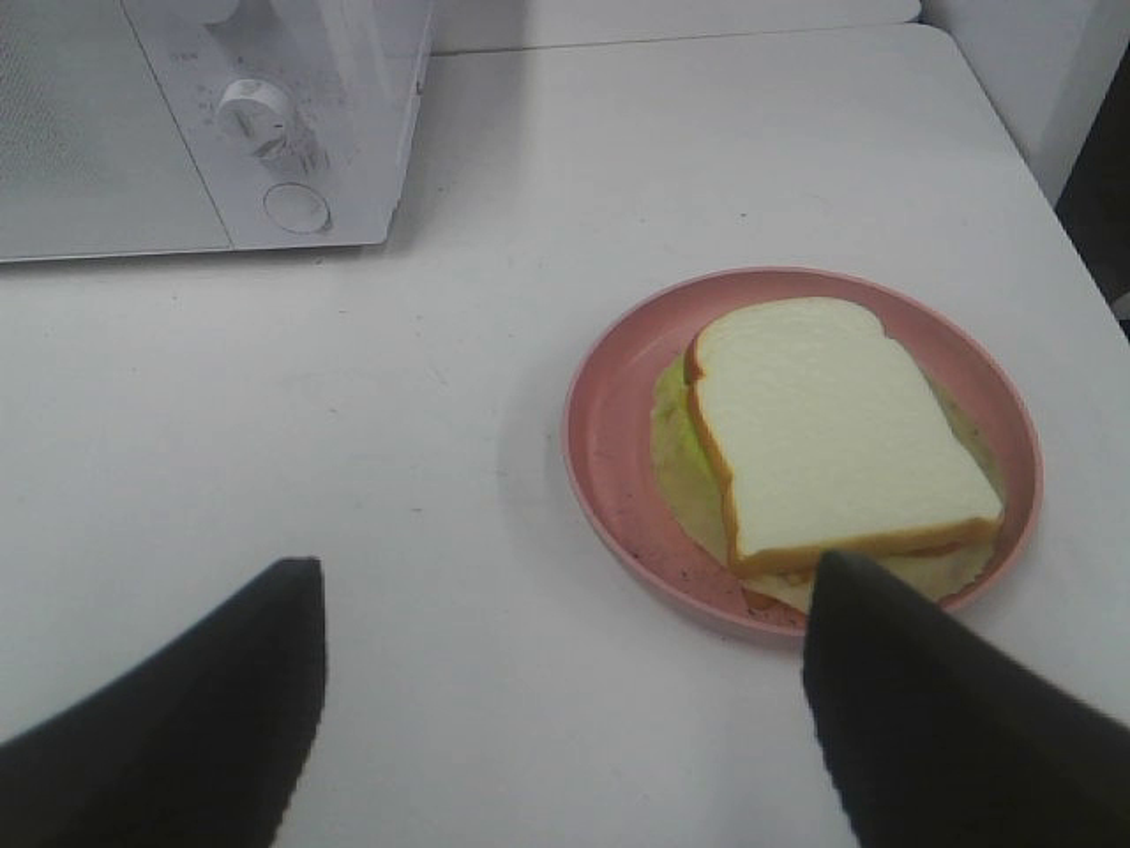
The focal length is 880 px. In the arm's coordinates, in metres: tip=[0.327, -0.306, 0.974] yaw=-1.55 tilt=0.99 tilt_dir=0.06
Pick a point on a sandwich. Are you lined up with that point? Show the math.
Sandwich: pixel (828, 430)
Going straight down, the gripper lands: below the image
Error right in the image ≈ 0.106 m
Error up in the image ≈ 0.162 m
Image right, in the arm's axes = (cos(yaw), sin(yaw)) = (cos(-1.55), sin(-1.55)) = (0.021, -1.000)
Image up, in the arm's axes = (-sin(yaw), cos(yaw)) = (1.000, 0.021)
Move = error right × image right + error up × image up = 0.106 × (0.021, -1.000) + 0.162 × (1.000, 0.021) = (0.164, -0.103) m
New position = tip + move = (0.327, -0.306) + (0.164, -0.103) = (0.491, -0.409) m
Distance to move = √(0.164² + (-0.103)²) = 0.194 m
Lined up (within 0.02 m)? 0.194 ≥ 0.02, so no
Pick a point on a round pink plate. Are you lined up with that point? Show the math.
Round pink plate: pixel (610, 426)
Going straight down, the gripper lands: below the image
Error right in the image ≈ 0.014 m
Error up in the image ≈ 0.199 m
Image right, in the arm's axes = (cos(yaw), sin(yaw)) = (cos(-1.55), sin(-1.55)) = (0.021, -1.000)
Image up, in the arm's axes = (-sin(yaw), cos(yaw)) = (1.000, 0.021)
Move = error right × image right + error up × image up = 0.014 × (0.021, -1.000) + 0.199 × (1.000, 0.021) = (0.199, -0.010) m
New position = tip + move = (0.327, -0.306) + (0.199, -0.010) = (0.526, -0.316) m
Distance to move = √(0.199² + (-0.010)²) = 0.199 m
Lined up (within 0.02 m)? 0.199 ≥ 0.02, so no
